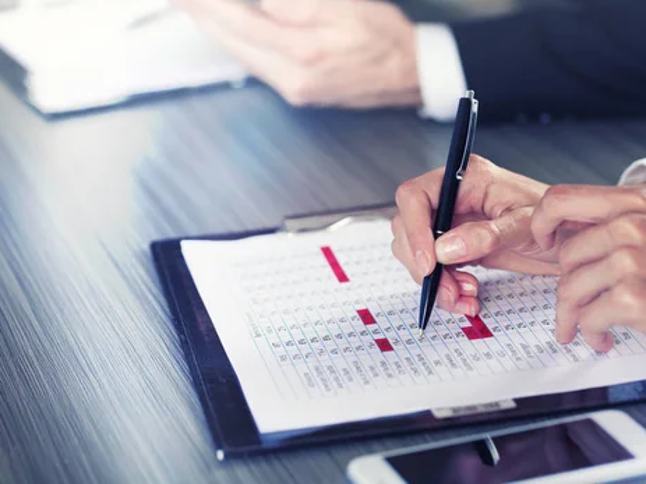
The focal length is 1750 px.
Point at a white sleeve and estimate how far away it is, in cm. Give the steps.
Pixel: (438, 71)
Endpoints: (433, 24), (444, 120)
Span in the image = √((444 − 433)² + (120 − 24)²) = 97 px
True span ≈ 6.6 cm
Distance = focal length × true span / span in the image = 1750 × 6.6 / 97 = 119.1 cm
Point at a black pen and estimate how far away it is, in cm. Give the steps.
Pixel: (449, 197)
Endpoints: (419, 334), (472, 91)
Span in the image = √((472 − 419)² + (334 − 91)²) = 249 px
True span ≈ 13.0 cm
Distance = focal length × true span / span in the image = 1750 × 13.0 / 249 = 91.4 cm
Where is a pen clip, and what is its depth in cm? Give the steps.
Pixel: (469, 138)
Endpoints: (461, 179), (472, 92)
Span in the image = √((472 − 461)² + (179 − 92)²) = 88 px
True span ≈ 4.6 cm
Distance = focal length × true span / span in the image = 1750 × 4.6 / 88 = 91.5 cm
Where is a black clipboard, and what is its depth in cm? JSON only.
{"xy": [243, 423], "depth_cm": 80.9}
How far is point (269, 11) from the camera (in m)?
1.232
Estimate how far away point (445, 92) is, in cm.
118.6
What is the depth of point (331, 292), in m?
0.924
